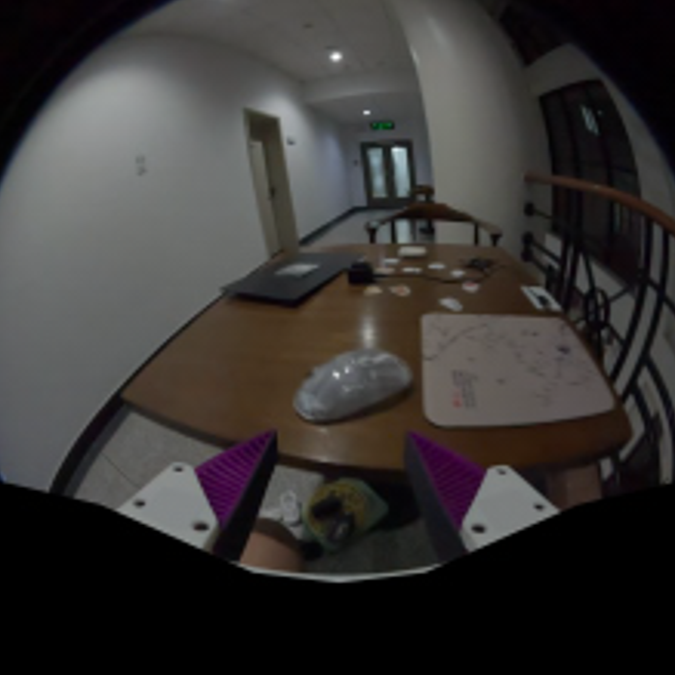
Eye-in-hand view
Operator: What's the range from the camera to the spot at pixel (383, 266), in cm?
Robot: 60
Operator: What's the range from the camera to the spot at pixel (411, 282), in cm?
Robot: 50
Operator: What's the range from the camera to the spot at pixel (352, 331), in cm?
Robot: 38
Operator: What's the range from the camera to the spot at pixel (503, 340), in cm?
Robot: 31
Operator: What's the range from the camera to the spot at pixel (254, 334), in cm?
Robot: 41
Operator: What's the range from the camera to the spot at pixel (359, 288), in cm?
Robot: 51
